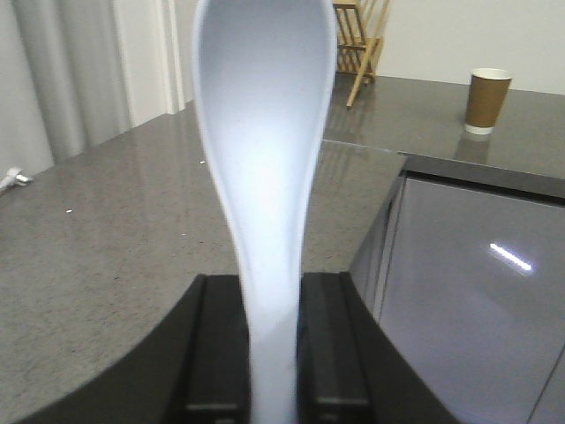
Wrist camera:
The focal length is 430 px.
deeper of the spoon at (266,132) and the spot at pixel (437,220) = the spot at pixel (437,220)
